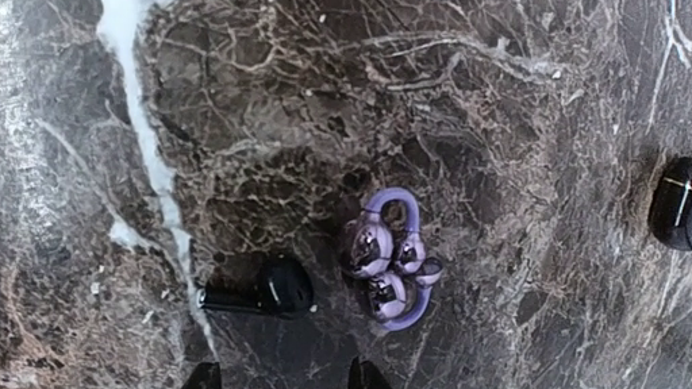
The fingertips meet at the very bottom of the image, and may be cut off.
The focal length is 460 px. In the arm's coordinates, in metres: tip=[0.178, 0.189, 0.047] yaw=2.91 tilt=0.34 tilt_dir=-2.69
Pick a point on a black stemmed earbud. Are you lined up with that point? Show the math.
Black stemmed earbud: pixel (270, 289)
Where the gripper would land: (255, 311)
Offset right in the image ≈ 0.004 m
Offset up in the image ≈ 0.008 m
Image right, in the arm's axes = (cos(yaw), sin(yaw)) = (cos(2.91), sin(2.91)) = (-0.973, 0.230)
Image up, in the arm's axes = (-sin(yaw), cos(yaw)) = (-0.230, -0.973)
Move = offset right · image right + offset up · image up = 0.004 · (-0.973, 0.230) + 0.008 · (-0.230, -0.973) = (-0.006, -0.007) m
Goal = tip + move = (0.178, 0.189) + (-0.006, -0.007) = (0.172, 0.182) m
Distance to move = √((-0.006)² + (-0.007)²) = 0.009 m
Lined up (within 0.02 m)? 0.009 < 0.02, so yes
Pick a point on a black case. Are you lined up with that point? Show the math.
Black case: pixel (684, 203)
Where the gripper would land: (255, 311)
Offset right in the image ≈ 0.190 m
Offset up in the image ≈ 0.011 m
Image right, in the arm's axes = (cos(yaw), sin(yaw)) = (cos(2.91), sin(2.91)) = (-0.973, 0.230)
Image up, in the arm's axes = (-sin(yaw), cos(yaw)) = (-0.230, -0.973)
Move = offset right · image right + offset up · image up = 0.190 · (-0.973, 0.230) + 0.011 · (-0.230, -0.973) = (-0.187, 0.033) m
Goal = tip + move = (0.178, 0.189) + (-0.187, 0.033) = (-0.009, 0.222) m
Distance to move = √((-0.187)² + 0.033²) = 0.190 m
Lined up (within 0.02 m)? 0.190 ≥ 0.02, so no
